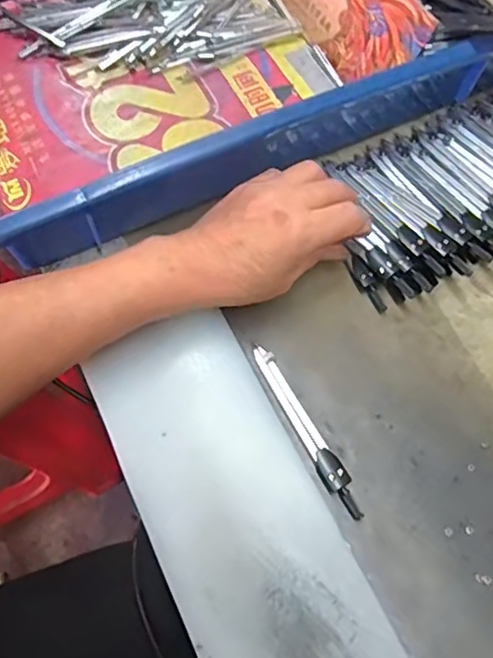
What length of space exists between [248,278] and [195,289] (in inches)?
1.22

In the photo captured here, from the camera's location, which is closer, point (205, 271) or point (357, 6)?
point (205, 271)

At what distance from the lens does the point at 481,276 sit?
1.296 feet

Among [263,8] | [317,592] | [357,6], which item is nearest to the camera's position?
[317,592]

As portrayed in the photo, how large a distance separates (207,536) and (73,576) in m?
0.163

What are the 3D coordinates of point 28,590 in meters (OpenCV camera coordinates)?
(-0.155, 0.183, 0.424)

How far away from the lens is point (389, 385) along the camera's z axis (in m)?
0.367

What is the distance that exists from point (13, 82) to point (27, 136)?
58 mm

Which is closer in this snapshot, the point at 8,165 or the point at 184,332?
the point at 184,332

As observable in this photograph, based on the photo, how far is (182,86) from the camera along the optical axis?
43.8 centimetres

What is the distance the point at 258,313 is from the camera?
0.373 m

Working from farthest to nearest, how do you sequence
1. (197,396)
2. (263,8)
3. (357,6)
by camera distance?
1. (263,8)
2. (357,6)
3. (197,396)

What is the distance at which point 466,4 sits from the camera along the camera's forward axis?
39.8cm

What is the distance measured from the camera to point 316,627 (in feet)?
1.011

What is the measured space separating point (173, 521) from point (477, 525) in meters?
0.170

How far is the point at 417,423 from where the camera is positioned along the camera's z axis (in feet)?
1.175

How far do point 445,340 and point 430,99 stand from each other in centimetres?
19.9

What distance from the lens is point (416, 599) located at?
1.055 feet

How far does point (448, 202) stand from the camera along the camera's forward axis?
0.387m

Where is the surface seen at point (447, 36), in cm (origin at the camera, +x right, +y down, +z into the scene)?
(14.4, -20.9, 39.5)

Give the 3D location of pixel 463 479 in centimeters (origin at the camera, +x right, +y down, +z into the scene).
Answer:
(12.6, 8.6, 34.6)

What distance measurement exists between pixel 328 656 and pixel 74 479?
1.908 feet
